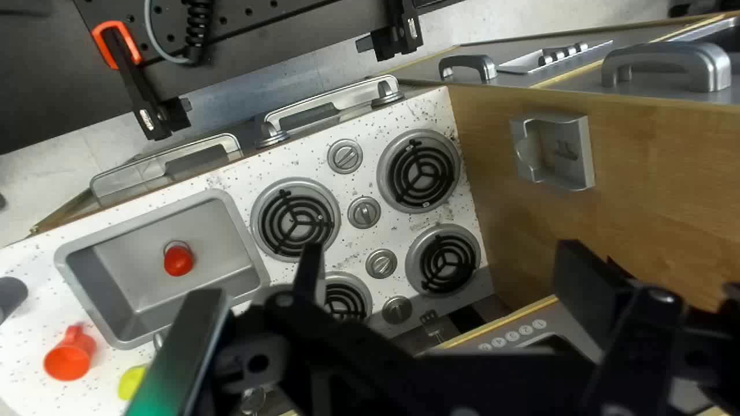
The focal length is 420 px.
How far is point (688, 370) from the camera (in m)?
0.114
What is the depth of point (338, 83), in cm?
113.7
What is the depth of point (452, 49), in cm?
113.0
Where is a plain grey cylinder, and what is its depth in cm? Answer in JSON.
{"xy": [19, 292], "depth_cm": 56.0}
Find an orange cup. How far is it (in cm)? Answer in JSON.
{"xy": [67, 357], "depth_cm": 57.0}
